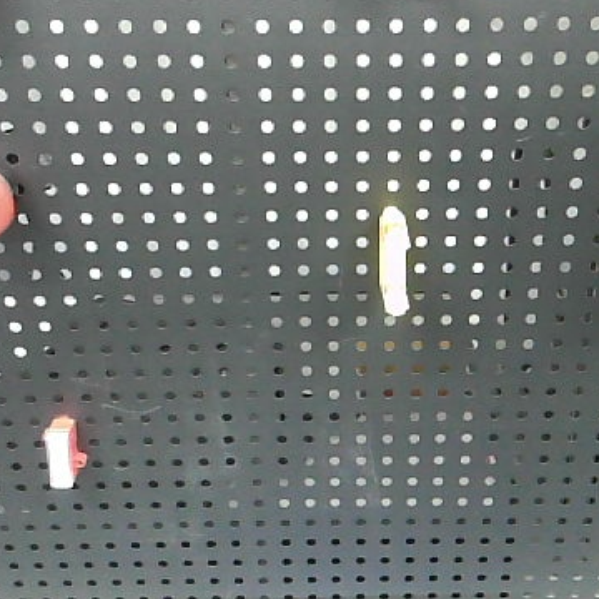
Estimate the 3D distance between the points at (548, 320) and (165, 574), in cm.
29.5
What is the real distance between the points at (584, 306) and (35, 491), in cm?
34.6
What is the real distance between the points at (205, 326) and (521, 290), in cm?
17.5
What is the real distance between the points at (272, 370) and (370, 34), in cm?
19.2
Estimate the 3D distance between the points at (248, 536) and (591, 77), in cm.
33.7
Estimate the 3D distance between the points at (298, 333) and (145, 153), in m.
0.13
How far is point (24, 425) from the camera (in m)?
0.48
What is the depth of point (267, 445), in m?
0.49
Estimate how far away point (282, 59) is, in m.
0.39
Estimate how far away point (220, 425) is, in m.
0.48
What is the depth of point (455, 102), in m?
0.40
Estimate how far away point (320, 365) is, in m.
0.47
